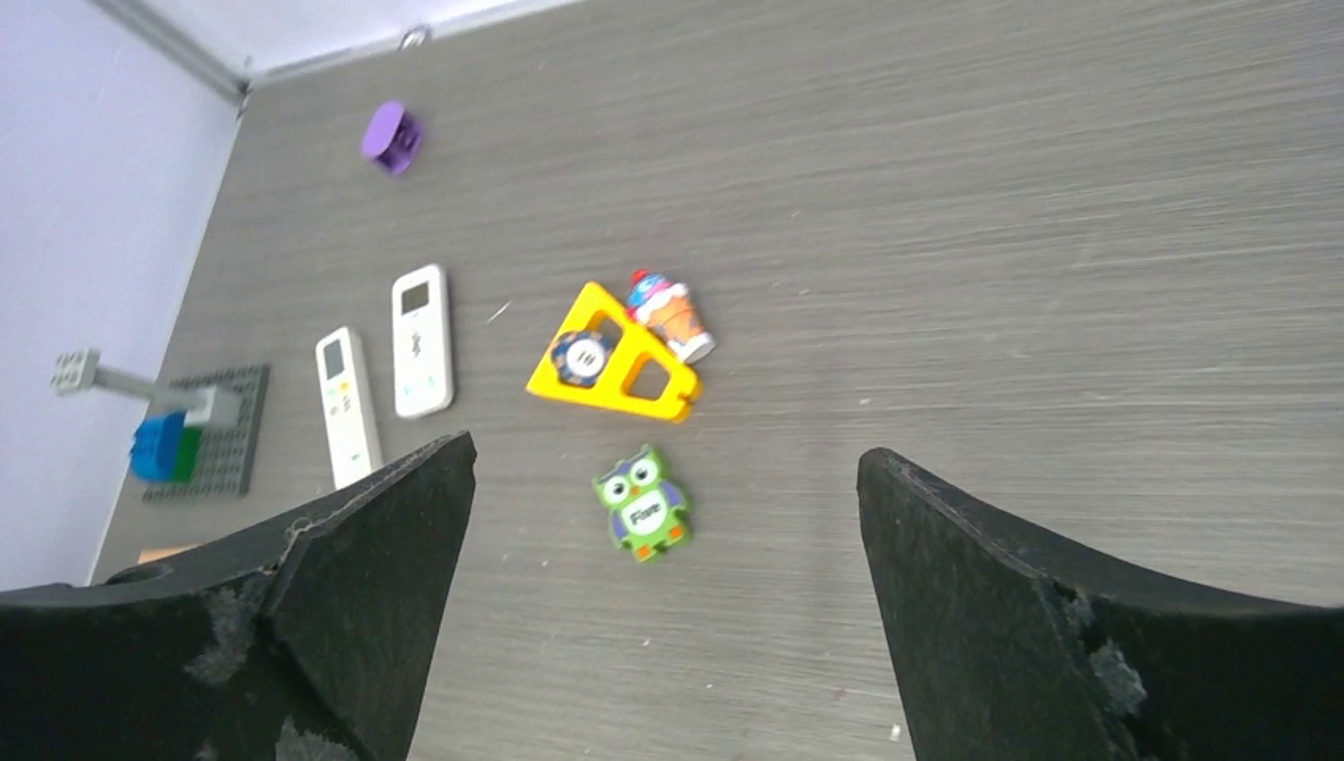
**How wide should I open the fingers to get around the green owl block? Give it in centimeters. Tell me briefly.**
Just about 5.3 centimeters.

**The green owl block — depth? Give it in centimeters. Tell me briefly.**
The camera is 45.6 centimeters from the green owl block.

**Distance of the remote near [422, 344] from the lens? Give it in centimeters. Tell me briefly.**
Close to 56.7 centimeters.

